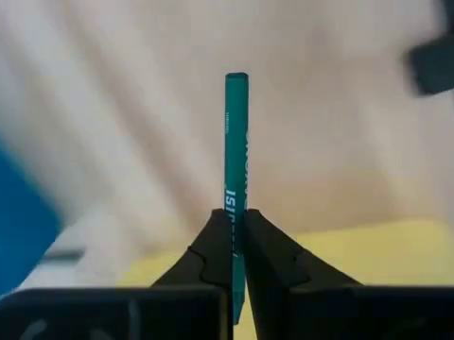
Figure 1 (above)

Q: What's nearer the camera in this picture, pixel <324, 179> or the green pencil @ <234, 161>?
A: The green pencil @ <234, 161>
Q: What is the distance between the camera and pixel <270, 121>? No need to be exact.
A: Approx. 19 centimeters
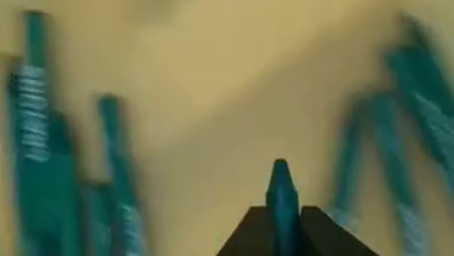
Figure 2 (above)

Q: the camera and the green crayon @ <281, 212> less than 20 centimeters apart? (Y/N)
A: Y
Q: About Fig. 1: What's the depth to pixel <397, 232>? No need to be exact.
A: Approx. 19 centimeters
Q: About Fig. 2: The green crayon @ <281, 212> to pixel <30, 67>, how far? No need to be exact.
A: Approx. 12 centimeters
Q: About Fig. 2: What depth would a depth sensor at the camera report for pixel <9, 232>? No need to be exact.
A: Approx. 19 centimeters
